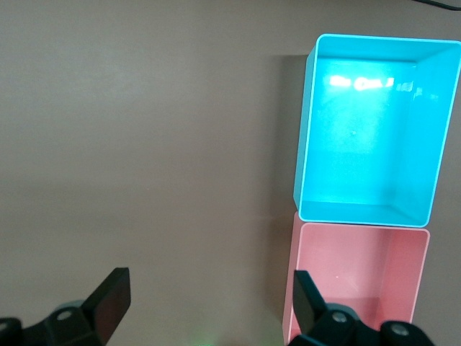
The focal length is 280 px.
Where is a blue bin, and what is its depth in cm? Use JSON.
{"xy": [378, 99], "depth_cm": 56.3}
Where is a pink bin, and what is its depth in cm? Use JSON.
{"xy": [365, 268], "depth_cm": 63.3}
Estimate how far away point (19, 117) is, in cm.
57.7
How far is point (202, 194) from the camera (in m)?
0.604
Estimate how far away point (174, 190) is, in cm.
60.3
